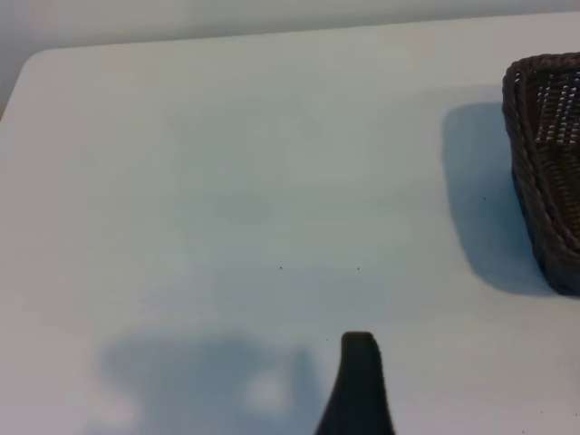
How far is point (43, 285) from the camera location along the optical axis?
36.9cm

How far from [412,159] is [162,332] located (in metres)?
0.25

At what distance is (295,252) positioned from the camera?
0.37m

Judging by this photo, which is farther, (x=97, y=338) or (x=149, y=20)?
(x=149, y=20)

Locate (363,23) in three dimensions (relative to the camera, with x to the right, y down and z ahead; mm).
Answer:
(81, -217, 560)

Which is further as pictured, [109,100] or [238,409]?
[109,100]

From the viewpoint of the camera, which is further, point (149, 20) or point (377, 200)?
point (149, 20)

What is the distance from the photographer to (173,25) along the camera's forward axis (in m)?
0.55

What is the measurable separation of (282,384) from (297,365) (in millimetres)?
16

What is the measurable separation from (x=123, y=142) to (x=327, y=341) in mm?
271

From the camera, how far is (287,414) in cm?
30.6

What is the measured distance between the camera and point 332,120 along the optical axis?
450mm

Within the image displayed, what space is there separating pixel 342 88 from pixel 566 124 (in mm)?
204

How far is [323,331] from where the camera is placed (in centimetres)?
33.5

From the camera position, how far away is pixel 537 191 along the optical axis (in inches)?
12.35

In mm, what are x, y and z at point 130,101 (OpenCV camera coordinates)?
(-170, -107, 483)

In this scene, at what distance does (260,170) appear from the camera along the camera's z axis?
16.54 inches

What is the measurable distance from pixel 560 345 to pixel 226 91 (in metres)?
0.37

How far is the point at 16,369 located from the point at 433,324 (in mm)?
297

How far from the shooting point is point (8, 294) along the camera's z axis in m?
0.37

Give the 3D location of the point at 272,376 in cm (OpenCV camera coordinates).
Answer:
(-1.6, 11.7, 32.0)
